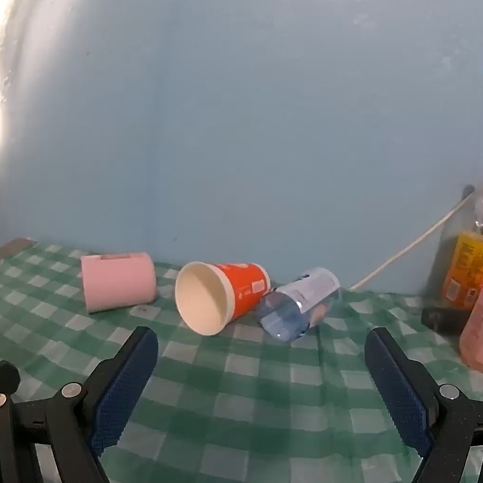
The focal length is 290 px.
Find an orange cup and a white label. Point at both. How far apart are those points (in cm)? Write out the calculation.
Orange cup: pixel (212, 293), depth ≈ 34.6 cm
White label: pixel (317, 283), depth ≈ 35.3 cm
Offset in the image plane ≈ 12.8 cm
Depth offset = 35.3 - 34.6 = 0.7 cm
Straight-line distance = √(offset in the image plane² + depth offset²) = √(12.8² + 0.7²) = 12.8 cm
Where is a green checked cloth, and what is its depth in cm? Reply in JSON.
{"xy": [256, 446], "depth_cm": 19.9}
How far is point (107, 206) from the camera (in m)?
0.47
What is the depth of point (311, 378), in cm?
28.4
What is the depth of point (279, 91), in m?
0.39
